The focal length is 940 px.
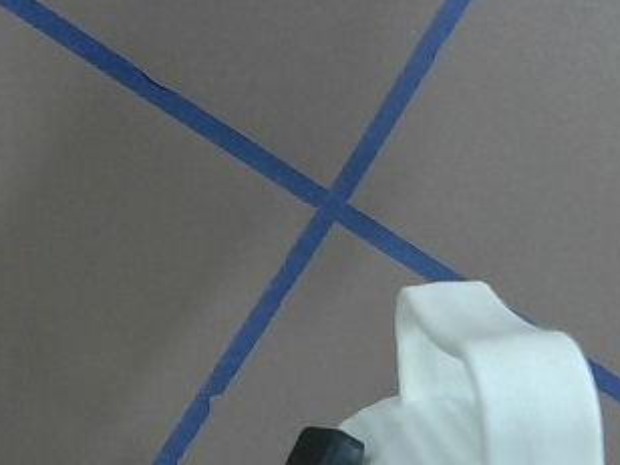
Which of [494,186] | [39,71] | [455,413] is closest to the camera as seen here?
[455,413]

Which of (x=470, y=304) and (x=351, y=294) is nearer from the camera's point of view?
(x=470, y=304)

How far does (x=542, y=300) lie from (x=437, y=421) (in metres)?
0.253

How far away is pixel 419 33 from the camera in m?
0.420

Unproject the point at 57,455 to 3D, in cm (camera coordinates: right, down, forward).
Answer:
(-11.4, 10.1, 41.2)

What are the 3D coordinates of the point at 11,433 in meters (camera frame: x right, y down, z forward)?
(-0.134, 0.090, 0.409)

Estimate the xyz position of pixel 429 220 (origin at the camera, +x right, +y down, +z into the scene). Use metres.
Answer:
(0.053, -0.005, 0.426)

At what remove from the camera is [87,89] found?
404 mm

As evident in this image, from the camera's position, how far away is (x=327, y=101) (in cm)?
41.7

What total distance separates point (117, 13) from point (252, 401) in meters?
0.181

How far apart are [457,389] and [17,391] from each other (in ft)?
0.878

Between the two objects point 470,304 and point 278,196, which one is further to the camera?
point 278,196

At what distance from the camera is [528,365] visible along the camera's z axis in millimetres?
162

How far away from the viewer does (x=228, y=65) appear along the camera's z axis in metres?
0.411

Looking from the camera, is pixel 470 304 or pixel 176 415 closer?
pixel 470 304

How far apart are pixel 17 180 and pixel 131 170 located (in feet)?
0.164

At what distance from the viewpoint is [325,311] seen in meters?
0.422

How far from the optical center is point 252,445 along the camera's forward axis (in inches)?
16.63

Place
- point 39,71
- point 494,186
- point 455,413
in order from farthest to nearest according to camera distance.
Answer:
point 494,186 > point 39,71 > point 455,413

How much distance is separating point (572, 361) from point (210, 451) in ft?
0.932

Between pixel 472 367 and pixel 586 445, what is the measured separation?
0.075ft

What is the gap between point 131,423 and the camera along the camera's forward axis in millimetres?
415

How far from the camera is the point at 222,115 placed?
41.2 cm
